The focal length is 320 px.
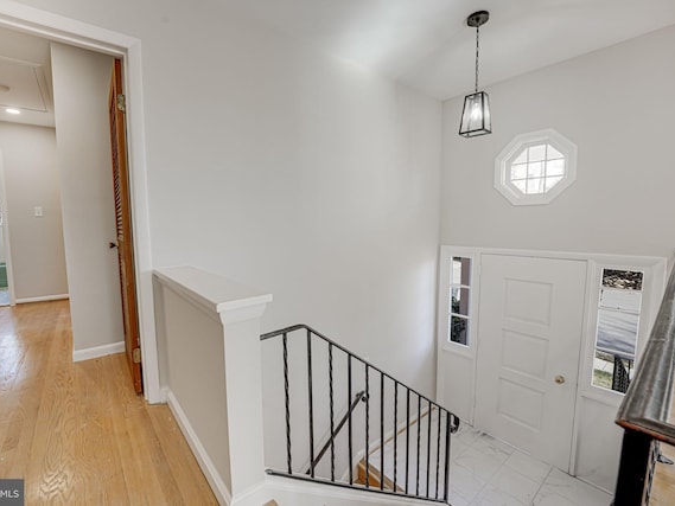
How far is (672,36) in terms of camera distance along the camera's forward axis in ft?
8.62

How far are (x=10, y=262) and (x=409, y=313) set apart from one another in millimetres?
5038

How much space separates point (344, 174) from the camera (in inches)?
114

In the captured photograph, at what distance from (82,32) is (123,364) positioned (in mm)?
2122

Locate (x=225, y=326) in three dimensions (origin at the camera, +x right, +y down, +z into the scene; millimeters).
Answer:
(-380, 249, 1064)

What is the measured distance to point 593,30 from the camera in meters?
2.64

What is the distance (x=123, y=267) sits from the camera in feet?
6.92

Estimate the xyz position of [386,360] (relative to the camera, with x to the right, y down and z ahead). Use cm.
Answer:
(51, 116, 347)

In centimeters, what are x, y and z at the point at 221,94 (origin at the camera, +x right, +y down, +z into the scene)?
(-77, -104, 206)

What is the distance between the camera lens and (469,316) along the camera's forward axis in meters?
4.01

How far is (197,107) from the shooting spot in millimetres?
1955

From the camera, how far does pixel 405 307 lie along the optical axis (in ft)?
12.0

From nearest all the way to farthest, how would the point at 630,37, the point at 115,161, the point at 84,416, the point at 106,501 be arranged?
1. the point at 106,501
2. the point at 84,416
3. the point at 115,161
4. the point at 630,37

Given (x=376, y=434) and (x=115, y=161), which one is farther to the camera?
(x=376, y=434)

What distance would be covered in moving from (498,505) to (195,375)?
10.5ft

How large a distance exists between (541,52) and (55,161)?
578 cm

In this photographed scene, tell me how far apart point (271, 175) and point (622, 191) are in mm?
3040

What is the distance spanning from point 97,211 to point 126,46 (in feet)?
4.48

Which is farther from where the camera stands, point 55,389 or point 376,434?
point 376,434

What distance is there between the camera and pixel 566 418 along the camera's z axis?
3.35 meters

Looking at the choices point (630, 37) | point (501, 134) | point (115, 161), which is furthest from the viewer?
point (501, 134)

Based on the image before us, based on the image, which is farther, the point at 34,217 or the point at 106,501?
the point at 34,217

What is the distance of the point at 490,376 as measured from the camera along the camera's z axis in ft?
12.6
